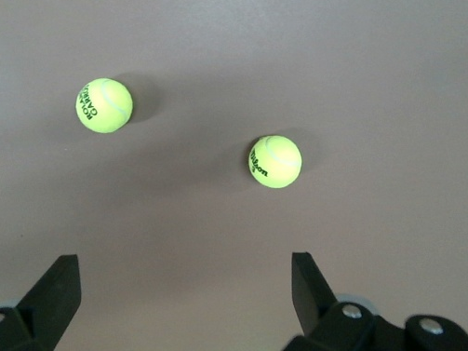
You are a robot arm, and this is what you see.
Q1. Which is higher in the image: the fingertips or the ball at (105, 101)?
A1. the ball at (105, 101)

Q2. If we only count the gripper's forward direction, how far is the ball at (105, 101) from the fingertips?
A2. 269 mm

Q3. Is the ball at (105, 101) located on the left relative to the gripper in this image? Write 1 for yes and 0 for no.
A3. 1

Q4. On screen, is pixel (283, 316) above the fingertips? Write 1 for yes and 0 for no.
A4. 0

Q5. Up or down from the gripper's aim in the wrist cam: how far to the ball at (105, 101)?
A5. up: 61 mm

